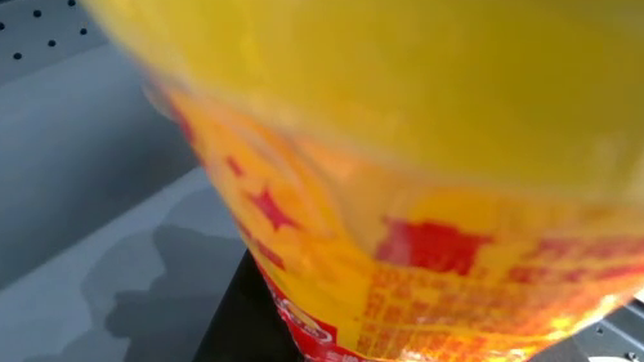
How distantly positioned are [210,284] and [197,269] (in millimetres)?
12

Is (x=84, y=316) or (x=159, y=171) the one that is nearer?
(x=84, y=316)

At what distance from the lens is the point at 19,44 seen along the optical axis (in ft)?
0.986

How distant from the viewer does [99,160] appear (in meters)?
0.279

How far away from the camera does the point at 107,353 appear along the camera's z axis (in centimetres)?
21.3

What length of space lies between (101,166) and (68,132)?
38 mm

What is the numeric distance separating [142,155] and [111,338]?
0.398 ft

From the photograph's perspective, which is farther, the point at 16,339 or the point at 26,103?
the point at 26,103

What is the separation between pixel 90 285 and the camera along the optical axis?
0.761 feet

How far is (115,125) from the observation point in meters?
0.298

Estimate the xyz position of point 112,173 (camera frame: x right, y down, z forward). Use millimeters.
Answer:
(-135, -5, 275)

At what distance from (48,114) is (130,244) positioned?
0.121 m

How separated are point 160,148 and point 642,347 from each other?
47.7cm

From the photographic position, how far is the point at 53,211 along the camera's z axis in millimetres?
253

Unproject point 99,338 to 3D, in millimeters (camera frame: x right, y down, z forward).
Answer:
(-115, 82, 217)

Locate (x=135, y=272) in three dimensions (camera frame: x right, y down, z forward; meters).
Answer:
(-0.106, 0.052, 0.240)

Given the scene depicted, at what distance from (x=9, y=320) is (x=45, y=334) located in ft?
0.066

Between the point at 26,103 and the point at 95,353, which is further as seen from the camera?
the point at 26,103

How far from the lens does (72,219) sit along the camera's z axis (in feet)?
0.827

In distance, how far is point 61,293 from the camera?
22.7 cm

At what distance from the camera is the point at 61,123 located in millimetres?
292
